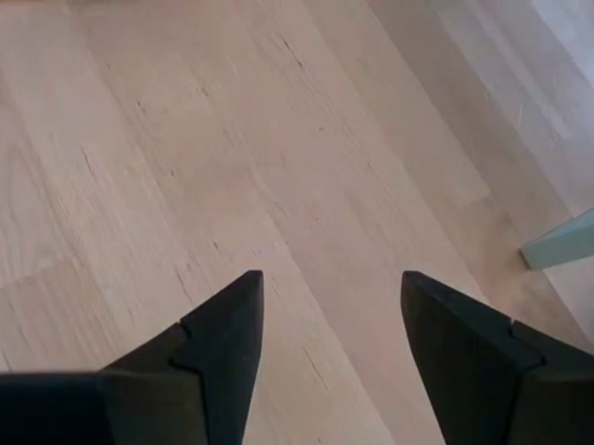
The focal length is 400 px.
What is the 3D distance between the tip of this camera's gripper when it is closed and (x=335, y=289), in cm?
11.5

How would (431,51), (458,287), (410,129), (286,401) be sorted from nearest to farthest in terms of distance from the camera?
(286,401)
(458,287)
(410,129)
(431,51)

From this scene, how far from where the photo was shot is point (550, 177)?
27.7 centimetres

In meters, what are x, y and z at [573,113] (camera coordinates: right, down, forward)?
(0.209, -0.083, 0.299)

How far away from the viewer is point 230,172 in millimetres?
229

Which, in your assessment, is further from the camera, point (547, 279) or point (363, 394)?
point (547, 279)

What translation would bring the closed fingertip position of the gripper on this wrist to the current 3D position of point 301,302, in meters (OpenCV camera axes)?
(-0.009, 0.025, 0.107)

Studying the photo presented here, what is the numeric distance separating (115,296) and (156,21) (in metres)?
0.168

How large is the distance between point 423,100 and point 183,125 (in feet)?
0.523

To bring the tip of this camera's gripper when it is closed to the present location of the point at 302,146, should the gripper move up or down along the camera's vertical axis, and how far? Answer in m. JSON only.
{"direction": "up", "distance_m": 0.064}

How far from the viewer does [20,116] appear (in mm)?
213

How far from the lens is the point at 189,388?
0.054 m

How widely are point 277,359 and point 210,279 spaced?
0.053 metres

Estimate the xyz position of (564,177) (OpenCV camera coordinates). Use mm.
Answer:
(189, -32, 279)

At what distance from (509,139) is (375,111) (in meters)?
0.100

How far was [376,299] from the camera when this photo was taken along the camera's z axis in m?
0.225

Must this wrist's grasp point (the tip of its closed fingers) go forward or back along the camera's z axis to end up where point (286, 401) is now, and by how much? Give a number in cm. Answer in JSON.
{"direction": "forward", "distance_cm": 9.1}

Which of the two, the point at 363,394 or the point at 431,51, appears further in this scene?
the point at 431,51

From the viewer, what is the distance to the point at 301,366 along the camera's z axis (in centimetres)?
20.7

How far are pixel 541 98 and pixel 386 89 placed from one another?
126 mm

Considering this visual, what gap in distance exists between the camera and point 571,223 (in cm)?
26.7

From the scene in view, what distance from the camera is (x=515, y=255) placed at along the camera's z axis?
0.253 metres

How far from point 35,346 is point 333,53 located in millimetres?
239

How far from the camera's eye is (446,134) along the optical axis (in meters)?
0.268

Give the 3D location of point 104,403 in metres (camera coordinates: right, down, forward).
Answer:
(-0.016, 0.015, 0.034)

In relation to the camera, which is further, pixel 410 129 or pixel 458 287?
pixel 410 129

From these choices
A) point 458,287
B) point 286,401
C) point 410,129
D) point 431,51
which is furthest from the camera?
point 431,51
